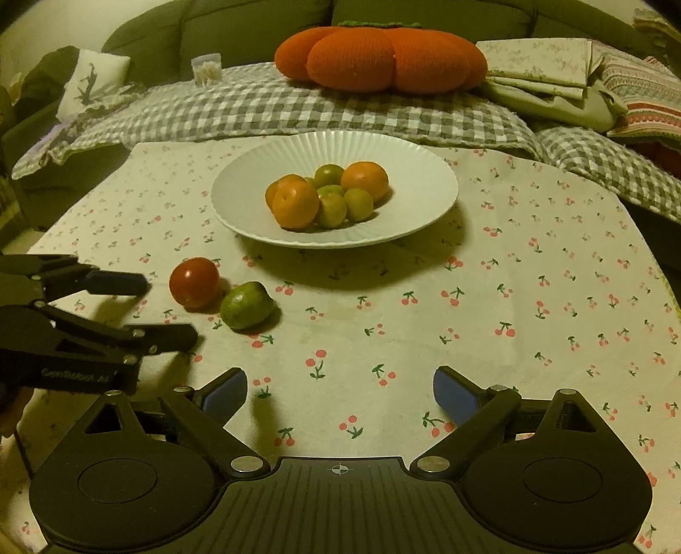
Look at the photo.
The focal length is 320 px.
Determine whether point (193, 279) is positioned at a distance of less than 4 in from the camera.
no

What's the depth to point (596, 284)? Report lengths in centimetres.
Approximately 20.9 cm.

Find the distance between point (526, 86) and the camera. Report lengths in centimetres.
41.3 cm from the camera.

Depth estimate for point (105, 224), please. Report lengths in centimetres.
Its depth is about 30.3 cm.

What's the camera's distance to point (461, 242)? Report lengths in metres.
Around 0.250 m.

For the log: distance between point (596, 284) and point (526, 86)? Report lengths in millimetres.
I'd say 439 mm.

